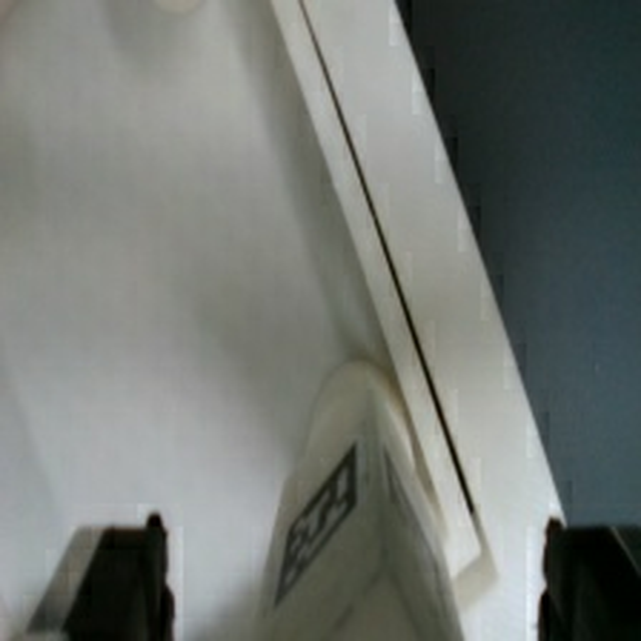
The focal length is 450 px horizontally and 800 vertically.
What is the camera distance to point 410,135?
12.2cm

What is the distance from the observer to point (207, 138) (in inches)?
5.94

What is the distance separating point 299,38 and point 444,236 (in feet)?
0.163

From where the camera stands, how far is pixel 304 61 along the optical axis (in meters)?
0.122

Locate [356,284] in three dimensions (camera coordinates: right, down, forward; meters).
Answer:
(0.010, -0.006, 0.151)

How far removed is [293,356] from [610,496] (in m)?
0.111

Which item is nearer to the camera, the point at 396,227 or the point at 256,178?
the point at 396,227

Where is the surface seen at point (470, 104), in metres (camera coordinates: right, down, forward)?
(0.047, -0.038, 0.147)

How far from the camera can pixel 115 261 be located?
0.156 m

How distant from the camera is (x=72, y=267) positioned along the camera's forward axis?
158mm

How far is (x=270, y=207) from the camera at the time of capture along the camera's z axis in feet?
0.496

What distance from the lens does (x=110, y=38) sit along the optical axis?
150 millimetres

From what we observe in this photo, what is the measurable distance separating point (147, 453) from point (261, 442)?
41 mm

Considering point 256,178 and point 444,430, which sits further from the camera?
point 256,178

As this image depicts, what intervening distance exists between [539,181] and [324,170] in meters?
0.070

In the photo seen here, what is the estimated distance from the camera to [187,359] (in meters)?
0.157

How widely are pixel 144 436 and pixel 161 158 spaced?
0.055 m

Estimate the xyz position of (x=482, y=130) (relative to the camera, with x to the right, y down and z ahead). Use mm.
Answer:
(51, -34, 147)

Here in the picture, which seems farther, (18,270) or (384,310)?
(18,270)

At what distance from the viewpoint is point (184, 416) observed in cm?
15.9

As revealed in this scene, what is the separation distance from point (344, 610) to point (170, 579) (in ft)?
0.382
